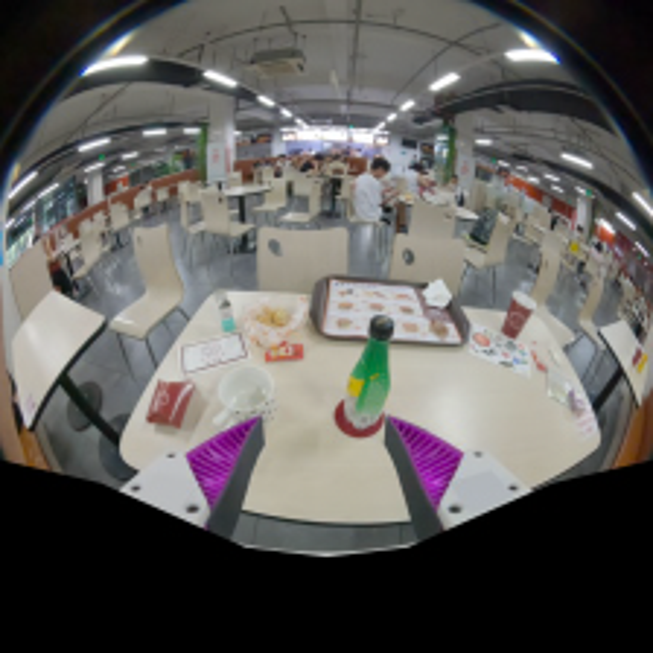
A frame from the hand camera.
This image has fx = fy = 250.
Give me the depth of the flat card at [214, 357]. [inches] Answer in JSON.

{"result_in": 21.0}

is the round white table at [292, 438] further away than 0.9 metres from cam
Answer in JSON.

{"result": false}

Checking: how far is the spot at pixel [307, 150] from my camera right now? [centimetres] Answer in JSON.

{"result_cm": 624.7}

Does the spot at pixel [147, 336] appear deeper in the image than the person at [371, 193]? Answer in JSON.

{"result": false}

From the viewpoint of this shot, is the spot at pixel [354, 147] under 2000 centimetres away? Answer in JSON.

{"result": true}

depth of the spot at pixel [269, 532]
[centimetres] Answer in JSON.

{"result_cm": 77.9}

